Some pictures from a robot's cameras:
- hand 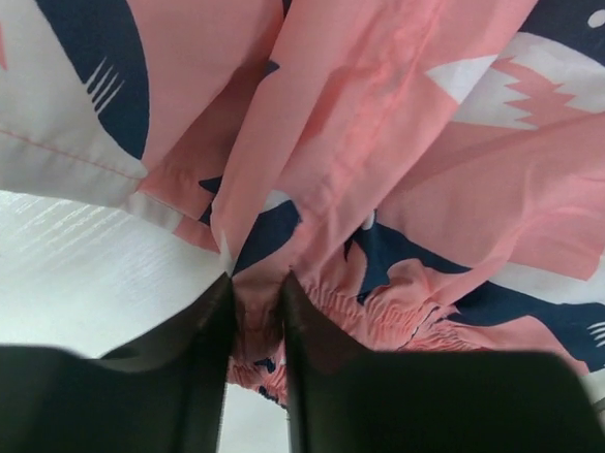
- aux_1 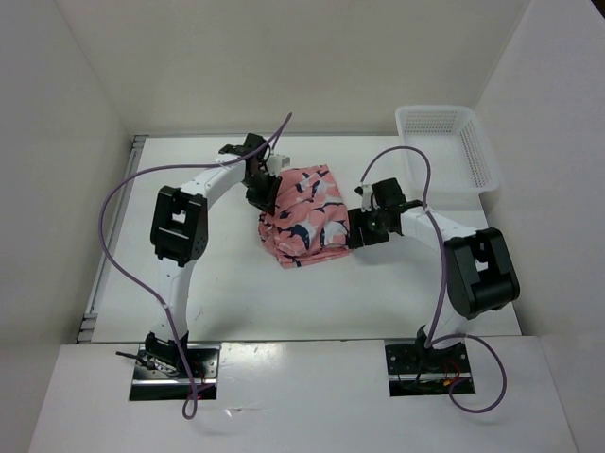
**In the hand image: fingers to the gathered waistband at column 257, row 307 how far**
19 mm

